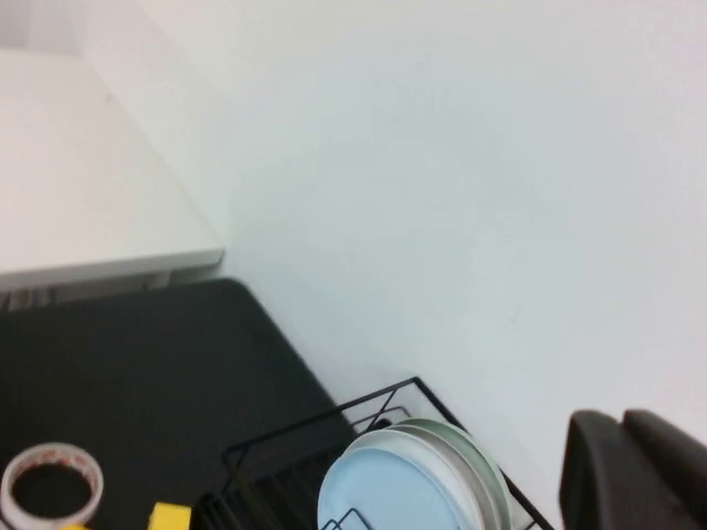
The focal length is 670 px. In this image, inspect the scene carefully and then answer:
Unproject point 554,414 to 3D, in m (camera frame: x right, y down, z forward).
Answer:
(0.219, 0.146, 0.726)

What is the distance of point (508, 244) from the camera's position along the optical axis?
0.735m

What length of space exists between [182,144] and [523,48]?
2.164 ft

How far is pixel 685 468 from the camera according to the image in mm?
95

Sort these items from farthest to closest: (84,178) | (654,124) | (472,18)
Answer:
(84,178) > (472,18) > (654,124)

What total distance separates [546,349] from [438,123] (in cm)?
28.4

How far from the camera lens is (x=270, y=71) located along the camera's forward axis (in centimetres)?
97.4

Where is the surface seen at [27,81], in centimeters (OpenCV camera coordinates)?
(-59.3, -36.3, 123.8)

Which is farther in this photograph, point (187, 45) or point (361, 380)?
point (187, 45)

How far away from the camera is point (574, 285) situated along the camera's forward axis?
0.685 meters

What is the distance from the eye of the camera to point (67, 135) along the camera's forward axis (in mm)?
1161

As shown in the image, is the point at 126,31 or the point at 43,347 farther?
the point at 126,31

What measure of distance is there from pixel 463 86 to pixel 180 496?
21.35 inches

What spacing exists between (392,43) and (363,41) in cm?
4.8

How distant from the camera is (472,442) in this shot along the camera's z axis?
0.673m

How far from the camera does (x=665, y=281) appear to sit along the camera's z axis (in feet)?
2.036

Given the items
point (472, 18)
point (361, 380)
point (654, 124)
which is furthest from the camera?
point (361, 380)

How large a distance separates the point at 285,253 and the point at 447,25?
16.17 inches

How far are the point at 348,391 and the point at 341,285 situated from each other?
0.155 metres

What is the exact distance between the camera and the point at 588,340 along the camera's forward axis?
684 mm

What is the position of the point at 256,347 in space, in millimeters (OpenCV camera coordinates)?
(-131, 94, 927)

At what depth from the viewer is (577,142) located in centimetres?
66.3

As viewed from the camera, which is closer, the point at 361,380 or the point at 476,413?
the point at 476,413
